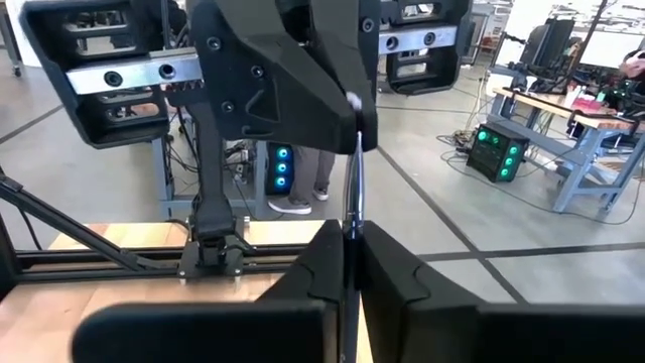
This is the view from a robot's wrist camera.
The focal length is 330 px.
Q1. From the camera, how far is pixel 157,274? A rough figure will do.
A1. 26 in.

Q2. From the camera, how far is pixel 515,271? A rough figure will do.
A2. 83 in.

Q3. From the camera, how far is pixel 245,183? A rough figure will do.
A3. 88 in.

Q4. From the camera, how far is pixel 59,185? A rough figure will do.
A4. 93 in.

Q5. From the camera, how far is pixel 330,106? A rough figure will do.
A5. 3 in.

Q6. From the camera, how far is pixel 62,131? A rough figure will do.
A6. 124 in.

